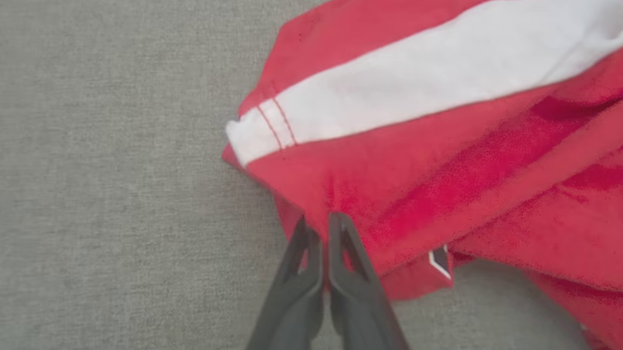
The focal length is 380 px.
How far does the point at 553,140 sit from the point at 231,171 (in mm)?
120

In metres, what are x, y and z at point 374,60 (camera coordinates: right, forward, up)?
(0.019, 0.114, 0.035)

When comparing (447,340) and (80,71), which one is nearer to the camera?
(447,340)

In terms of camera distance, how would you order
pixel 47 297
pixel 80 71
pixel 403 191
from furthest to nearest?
pixel 80 71
pixel 47 297
pixel 403 191

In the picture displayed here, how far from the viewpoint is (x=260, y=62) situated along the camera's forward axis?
0.18m

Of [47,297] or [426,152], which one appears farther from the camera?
[47,297]

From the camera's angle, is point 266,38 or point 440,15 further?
point 266,38

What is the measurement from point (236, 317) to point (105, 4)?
0.17m

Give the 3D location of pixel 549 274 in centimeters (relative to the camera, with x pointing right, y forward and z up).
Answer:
(7.5, 11.5, -3.2)

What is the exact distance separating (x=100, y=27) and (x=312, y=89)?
134 millimetres

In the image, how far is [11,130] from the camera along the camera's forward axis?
6.31 inches

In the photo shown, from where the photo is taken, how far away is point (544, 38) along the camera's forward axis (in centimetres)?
11.5

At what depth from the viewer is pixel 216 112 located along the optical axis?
0.17 metres

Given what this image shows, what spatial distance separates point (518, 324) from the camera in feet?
0.45

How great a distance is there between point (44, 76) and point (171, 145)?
0.07m

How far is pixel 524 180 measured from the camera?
0.12 m

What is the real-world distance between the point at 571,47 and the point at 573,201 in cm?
5.1

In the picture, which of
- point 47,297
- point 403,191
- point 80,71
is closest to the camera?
point 403,191

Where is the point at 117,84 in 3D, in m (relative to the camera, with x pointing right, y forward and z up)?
(-0.086, 0.171, 0.040)

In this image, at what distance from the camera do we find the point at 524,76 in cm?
11.4

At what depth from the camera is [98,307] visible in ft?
0.43

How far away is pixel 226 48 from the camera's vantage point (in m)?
0.18

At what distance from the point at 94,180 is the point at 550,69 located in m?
0.17
